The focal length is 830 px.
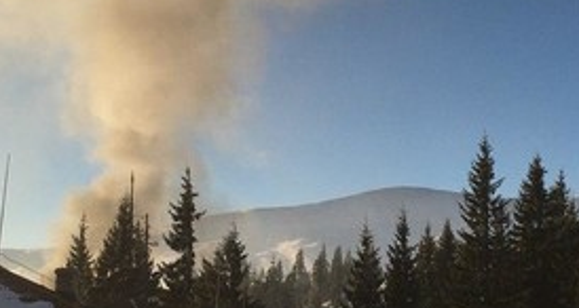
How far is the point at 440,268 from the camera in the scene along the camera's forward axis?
204 feet

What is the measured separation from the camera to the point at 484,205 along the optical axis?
46286mm

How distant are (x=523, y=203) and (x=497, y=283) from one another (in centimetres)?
568

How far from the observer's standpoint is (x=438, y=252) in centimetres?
6787

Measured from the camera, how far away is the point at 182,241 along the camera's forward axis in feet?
213

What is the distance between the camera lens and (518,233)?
144 feet

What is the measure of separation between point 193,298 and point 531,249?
76.0ft

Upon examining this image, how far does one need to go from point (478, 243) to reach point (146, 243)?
3765cm

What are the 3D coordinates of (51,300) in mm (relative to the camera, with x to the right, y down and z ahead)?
(-5585, 3441, 19445)

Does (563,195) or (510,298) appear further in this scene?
(563,195)

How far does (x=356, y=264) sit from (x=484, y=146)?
1316cm

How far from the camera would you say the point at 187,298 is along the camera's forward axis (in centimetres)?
5763

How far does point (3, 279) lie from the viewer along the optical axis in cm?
2017

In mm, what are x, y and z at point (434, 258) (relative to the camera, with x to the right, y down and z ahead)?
(11405, 8261, 67488)

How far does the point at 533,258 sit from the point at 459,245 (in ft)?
14.2

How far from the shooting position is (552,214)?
146ft

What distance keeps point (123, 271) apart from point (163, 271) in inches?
239

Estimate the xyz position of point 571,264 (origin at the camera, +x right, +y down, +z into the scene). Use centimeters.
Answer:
(1452, 570, 4440)

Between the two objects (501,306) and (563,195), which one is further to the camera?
(563,195)

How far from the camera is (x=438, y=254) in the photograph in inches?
2640
